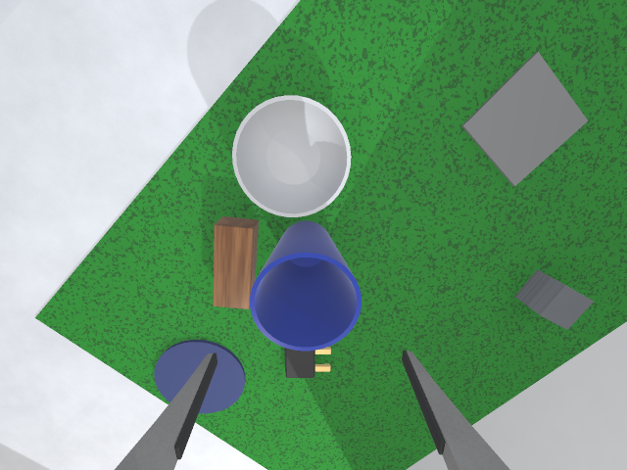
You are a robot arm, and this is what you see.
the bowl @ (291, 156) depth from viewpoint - 25 centimetres.
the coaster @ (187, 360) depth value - 32 centimetres.
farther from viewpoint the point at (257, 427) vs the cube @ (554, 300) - The point at (257, 427).
